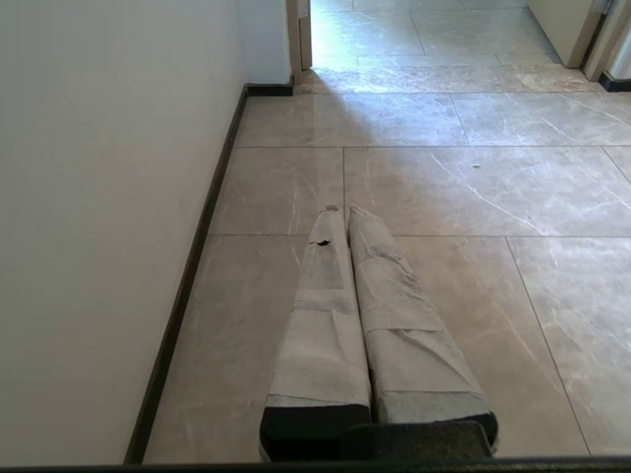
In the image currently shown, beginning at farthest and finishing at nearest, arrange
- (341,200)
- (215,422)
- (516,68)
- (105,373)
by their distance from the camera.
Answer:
1. (516,68)
2. (341,200)
3. (215,422)
4. (105,373)

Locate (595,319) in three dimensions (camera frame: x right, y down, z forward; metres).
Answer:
(0.587, 0.175, 0.907)

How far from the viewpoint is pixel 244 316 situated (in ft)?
3.059

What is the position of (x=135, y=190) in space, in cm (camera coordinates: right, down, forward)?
(-30.9, -7.9, 73.4)

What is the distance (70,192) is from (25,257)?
11.6 cm

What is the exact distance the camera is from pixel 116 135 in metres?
0.661

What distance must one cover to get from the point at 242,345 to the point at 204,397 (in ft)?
0.418

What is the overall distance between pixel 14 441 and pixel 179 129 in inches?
26.46

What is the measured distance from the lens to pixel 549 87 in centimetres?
165.7

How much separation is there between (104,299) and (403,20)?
2.156 meters

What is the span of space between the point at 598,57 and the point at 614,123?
1.141 feet

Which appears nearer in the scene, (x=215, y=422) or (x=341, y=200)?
(x=215, y=422)

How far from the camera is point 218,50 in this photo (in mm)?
1266

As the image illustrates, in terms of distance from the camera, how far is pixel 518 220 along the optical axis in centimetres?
113.1

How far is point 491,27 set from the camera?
2.142m

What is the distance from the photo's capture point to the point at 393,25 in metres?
2.197

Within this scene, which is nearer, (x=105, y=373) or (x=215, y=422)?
(x=105, y=373)

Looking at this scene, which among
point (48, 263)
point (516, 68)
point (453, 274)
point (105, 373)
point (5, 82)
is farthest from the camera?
point (516, 68)

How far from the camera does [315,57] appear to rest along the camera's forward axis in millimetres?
1928

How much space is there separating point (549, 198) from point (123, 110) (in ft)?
3.553

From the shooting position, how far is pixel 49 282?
1.656 feet

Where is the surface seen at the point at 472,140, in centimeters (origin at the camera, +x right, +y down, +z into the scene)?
(50.9, -30.9, 140.6)

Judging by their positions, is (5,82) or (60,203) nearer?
(5,82)
